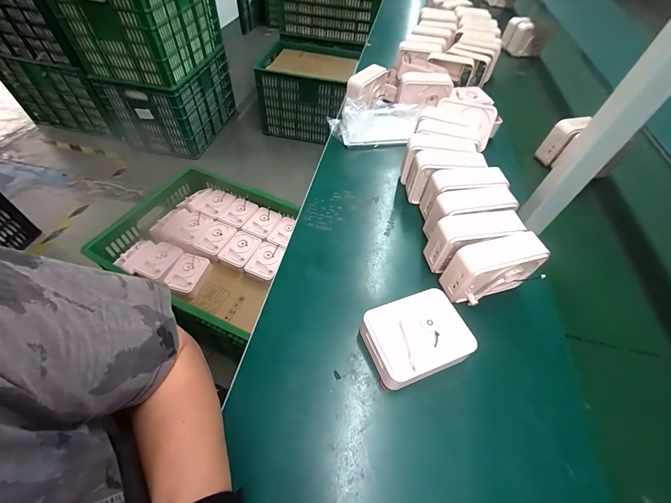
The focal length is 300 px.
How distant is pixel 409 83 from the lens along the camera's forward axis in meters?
0.706

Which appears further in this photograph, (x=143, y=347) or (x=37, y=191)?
(x=37, y=191)

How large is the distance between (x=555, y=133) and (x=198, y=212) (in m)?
1.043

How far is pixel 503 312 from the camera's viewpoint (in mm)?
451

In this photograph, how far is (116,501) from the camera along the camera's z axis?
0.222m

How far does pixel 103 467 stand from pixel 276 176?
1978 millimetres

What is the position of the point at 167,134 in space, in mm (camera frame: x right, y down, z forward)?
(-947, -659, 1668)

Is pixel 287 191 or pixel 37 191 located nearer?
pixel 37 191

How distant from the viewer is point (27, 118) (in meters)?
1.787

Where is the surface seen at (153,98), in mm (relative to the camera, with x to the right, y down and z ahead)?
(-903, -762, 1475)

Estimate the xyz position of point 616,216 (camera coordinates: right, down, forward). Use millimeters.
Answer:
(700, -87, 741)

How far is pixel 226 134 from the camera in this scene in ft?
6.118

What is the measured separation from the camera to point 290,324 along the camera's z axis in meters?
0.430

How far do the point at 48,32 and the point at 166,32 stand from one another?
22.41 inches

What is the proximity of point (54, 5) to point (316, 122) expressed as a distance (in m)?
1.215

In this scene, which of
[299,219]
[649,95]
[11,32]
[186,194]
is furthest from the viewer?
[11,32]

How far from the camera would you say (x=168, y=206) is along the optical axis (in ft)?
3.573

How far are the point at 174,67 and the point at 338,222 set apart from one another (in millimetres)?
1415

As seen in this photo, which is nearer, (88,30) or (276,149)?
(88,30)

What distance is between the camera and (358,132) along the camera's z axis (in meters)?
0.693

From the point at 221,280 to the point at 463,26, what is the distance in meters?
1.123

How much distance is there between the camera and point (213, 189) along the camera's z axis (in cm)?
109.6

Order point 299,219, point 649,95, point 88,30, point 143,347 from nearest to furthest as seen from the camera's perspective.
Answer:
point 143,347 → point 649,95 → point 299,219 → point 88,30
